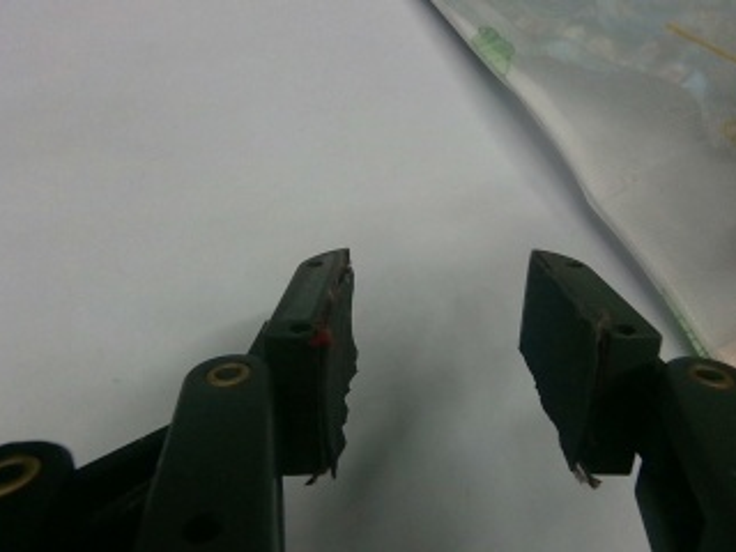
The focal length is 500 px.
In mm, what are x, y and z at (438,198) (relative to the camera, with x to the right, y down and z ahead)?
(23, -25, 163)

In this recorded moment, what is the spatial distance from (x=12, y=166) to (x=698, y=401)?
20.1 centimetres

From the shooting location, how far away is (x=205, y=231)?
0.158 metres

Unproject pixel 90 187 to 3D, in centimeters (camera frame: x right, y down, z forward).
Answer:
(-9.0, -2.9, 16.7)

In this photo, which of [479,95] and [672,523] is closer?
[672,523]

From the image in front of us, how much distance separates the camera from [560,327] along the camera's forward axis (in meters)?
0.085

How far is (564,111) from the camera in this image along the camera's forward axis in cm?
17.4

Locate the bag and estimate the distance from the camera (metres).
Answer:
[686,148], 0.168 metres

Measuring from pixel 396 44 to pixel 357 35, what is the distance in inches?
0.66

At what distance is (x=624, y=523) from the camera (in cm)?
11.7

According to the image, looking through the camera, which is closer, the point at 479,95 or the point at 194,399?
the point at 194,399

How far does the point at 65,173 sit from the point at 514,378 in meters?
0.157

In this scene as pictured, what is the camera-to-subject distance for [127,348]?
140 millimetres

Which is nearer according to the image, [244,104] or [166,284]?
[166,284]

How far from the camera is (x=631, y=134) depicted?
0.559 ft

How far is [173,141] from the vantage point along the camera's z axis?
6.91 inches

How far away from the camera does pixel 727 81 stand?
173mm

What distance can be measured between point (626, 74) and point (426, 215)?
9.5cm
